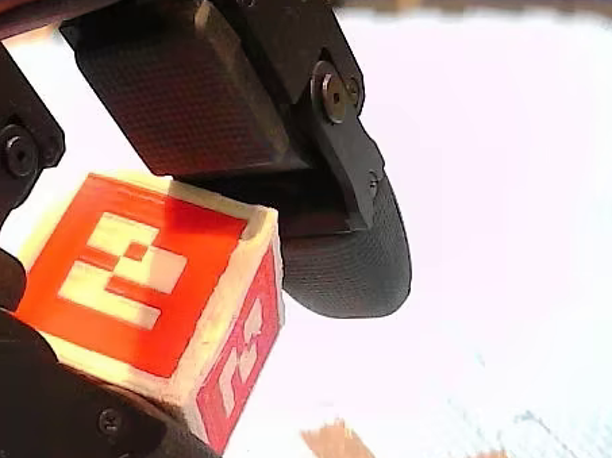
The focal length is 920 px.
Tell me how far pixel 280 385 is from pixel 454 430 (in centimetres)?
5.0

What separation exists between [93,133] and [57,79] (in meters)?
0.084

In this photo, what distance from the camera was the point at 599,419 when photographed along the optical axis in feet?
0.793

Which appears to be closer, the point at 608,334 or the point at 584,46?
the point at 608,334

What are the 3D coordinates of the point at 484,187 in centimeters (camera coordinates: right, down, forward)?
(7.3, -1.7, 37.1)

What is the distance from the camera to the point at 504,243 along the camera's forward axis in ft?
1.074

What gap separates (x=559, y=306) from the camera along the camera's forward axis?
0.292 metres

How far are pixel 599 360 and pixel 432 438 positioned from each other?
6.7 centimetres

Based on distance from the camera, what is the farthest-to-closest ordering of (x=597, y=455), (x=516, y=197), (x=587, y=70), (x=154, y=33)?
(x=587, y=70) > (x=516, y=197) > (x=597, y=455) > (x=154, y=33)

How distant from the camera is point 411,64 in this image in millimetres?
511

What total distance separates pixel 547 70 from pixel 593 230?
211 millimetres

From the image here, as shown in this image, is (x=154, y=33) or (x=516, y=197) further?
(x=516, y=197)

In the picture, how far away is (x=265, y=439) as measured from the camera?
231 mm

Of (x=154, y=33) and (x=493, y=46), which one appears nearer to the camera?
(x=154, y=33)

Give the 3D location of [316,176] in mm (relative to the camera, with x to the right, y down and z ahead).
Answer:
(1, -7, 130)

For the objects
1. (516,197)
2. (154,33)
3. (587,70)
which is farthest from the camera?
(587,70)

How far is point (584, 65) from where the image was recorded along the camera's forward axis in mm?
546

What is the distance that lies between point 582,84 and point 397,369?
12.26 inches

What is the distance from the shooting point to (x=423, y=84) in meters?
0.481

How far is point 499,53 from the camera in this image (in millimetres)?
545

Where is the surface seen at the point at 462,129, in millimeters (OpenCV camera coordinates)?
(74, -47, 427)

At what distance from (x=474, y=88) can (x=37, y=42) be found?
0.859ft

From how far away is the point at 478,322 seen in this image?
0.283 metres
